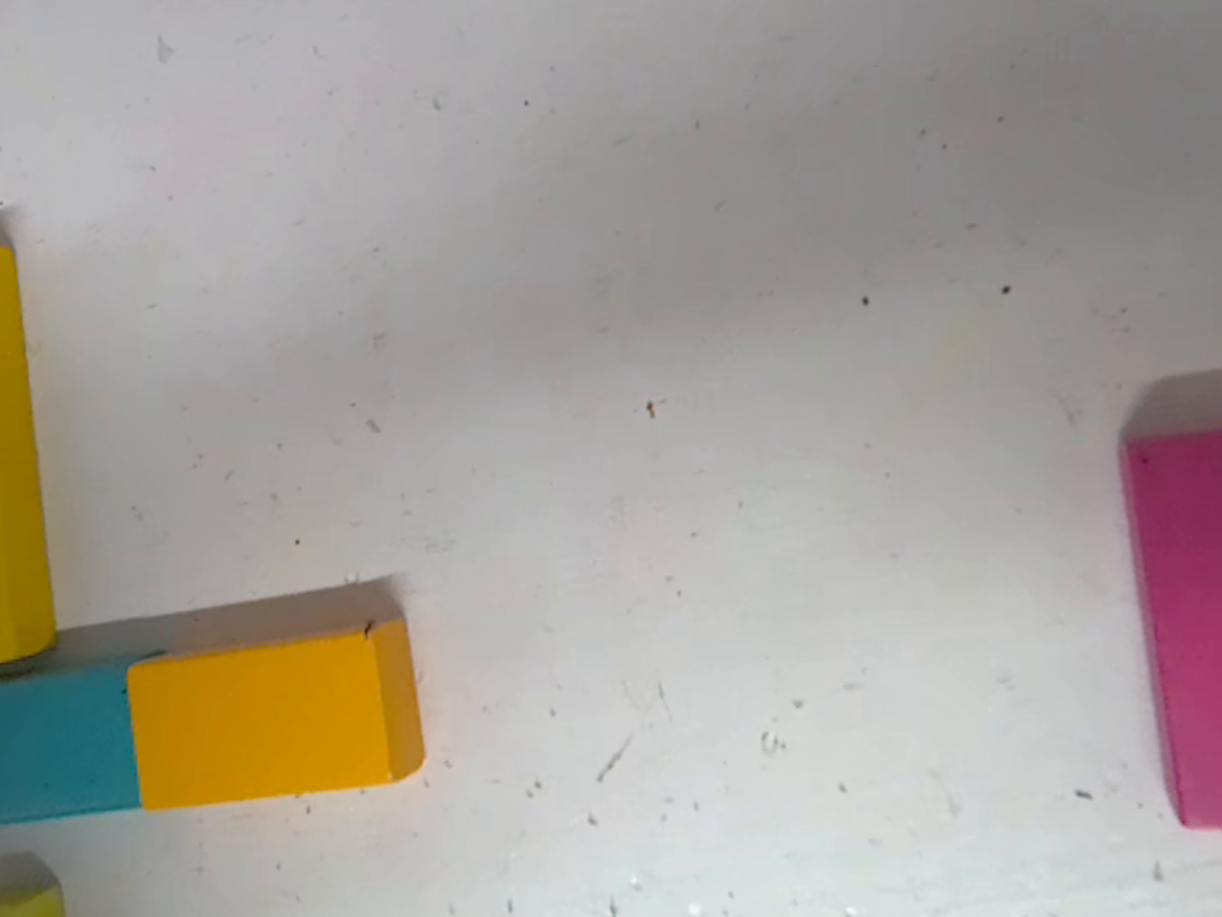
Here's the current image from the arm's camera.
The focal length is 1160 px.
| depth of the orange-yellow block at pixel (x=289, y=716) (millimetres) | 235 |
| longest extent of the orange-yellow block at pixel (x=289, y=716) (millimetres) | 62 |
